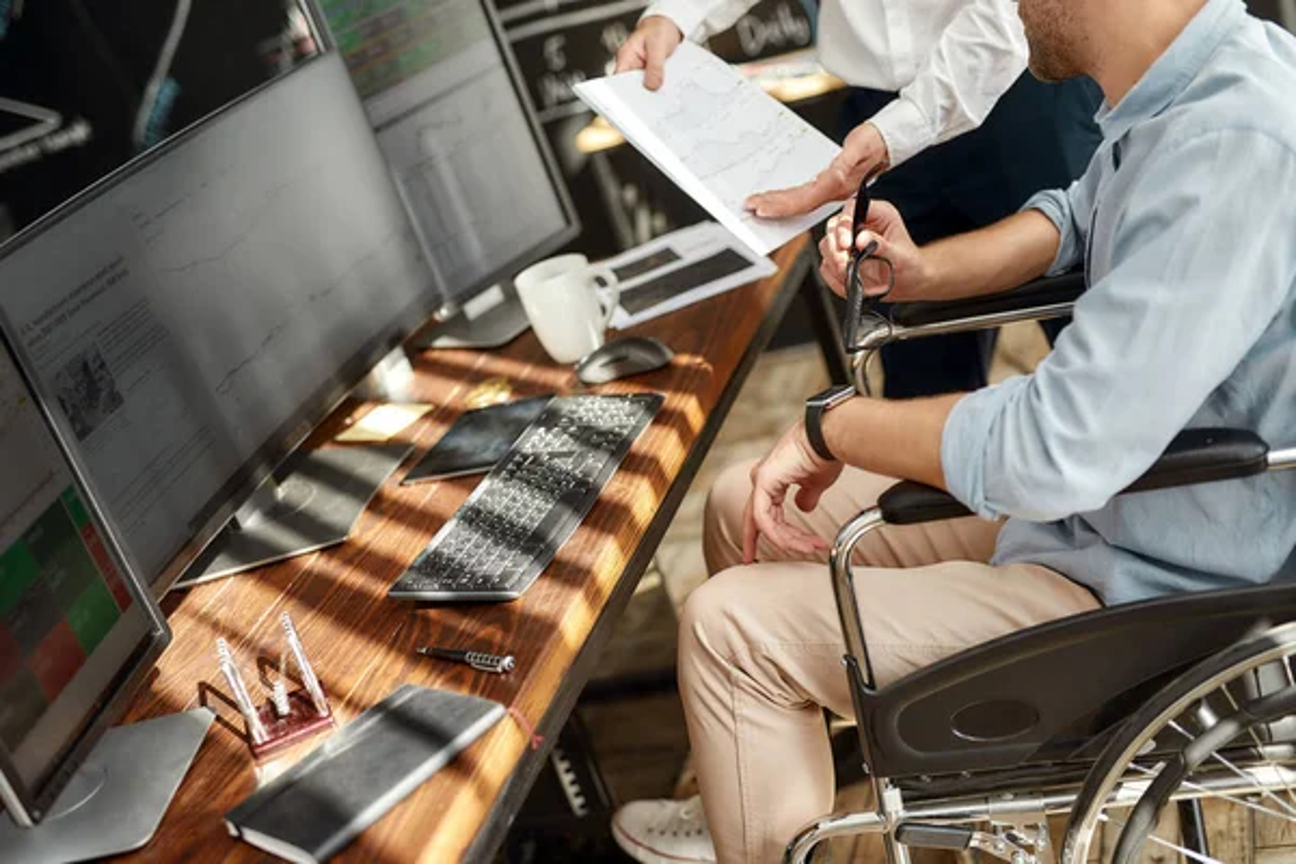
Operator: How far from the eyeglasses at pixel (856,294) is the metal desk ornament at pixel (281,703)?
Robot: It's about 0.68 meters.
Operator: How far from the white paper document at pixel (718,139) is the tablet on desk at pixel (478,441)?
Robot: It's about 0.42 meters.
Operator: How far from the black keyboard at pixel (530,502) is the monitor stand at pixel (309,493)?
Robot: It's about 0.31 meters.
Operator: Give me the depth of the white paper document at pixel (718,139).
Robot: The depth is 2.52 meters.
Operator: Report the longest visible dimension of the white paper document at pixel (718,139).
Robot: Roughly 0.29 meters.
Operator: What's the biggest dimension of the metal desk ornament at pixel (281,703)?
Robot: Best guess, 0.11 meters.
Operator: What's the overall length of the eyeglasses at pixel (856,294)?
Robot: Probably 0.18 meters.
